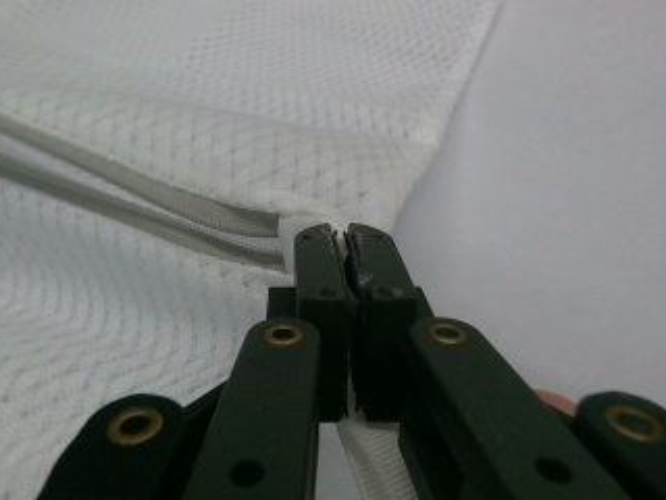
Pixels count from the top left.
[request] How far off is the point at [188, 201] from whoever took this picture, in cm?
[reply] About 15.4 cm
[request] In this picture, how far from the camera is the point at [80, 67], in cm?
[reply] About 23.7 cm
[request] Depth of the point at [623, 155] from the viewer, in cm?
[reply] About 20.6 cm
[request] If I'm looking through this camera, how far away is the point at [552, 101], in cm?
[reply] About 23.0 cm
[request] quick check: the point at [633, 282] or the point at [219, 44] closer to cam?
[reply] The point at [633, 282]
[request] Along the viewing direction, how far away is the point at [594, 315], in cm?
[reply] About 15.5 cm
